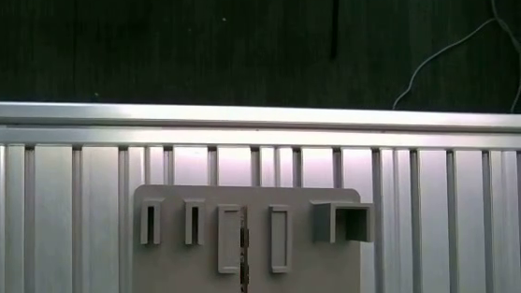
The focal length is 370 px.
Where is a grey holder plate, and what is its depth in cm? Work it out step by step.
Location: (306, 232)
Opposite edges: (133, 285), (359, 286)
Apparent size = sqrt((359 - 133)**2 + (286 - 285)**2) = 226 px
Real size ~ 20.5 cm
Depth = focal length * real size / apparent size = 370 * 20.5 / 226 = 33.6 cm
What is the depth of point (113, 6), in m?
1.132
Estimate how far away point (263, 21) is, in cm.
120.0
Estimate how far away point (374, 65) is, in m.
1.255
